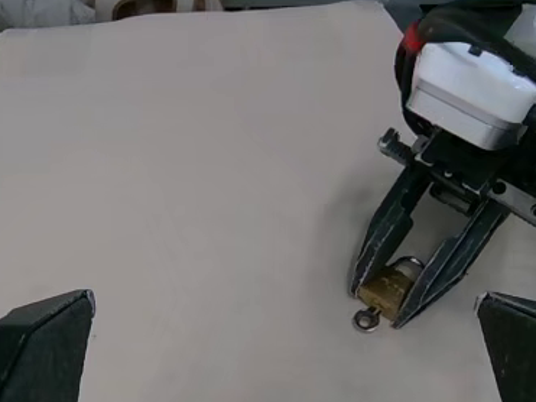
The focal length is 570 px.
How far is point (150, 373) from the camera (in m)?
0.273
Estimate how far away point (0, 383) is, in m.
0.067
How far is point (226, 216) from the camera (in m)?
0.355
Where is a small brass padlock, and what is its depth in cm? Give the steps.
Location: (385, 294)
Opposite edges: (366, 283), (402, 302)
Size in the image = √((402 - 366)² + (302 - 283)²) = 41 px
Real size ≈ 2.0 cm
Distance from the camera = focal length · real size / size in the image = 570 · 2.0 / 41 = 27.8 cm
